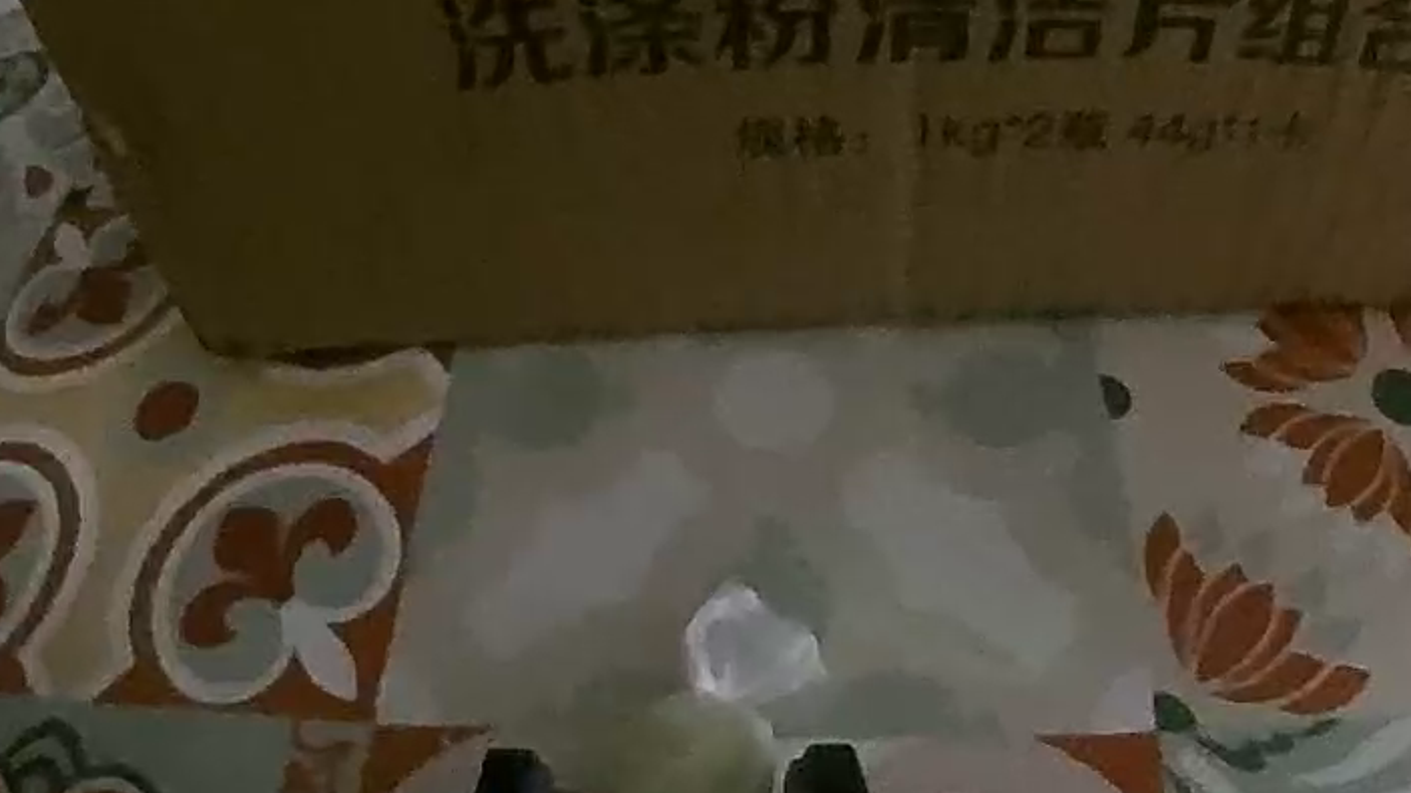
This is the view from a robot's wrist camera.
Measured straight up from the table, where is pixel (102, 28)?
Its height is 65 mm.
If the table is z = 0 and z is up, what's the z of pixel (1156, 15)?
It's 54 mm up.
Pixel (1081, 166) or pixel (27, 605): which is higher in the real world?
It's pixel (1081, 166).
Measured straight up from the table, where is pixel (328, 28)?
Its height is 60 mm.
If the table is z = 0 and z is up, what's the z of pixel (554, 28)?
Its height is 56 mm.
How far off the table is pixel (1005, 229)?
It's 21 mm up.
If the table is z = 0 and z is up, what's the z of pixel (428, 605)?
Its height is 0 mm.
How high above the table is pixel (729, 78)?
Its height is 47 mm.
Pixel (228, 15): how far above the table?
Its height is 64 mm.
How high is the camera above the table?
The camera is at 127 mm.
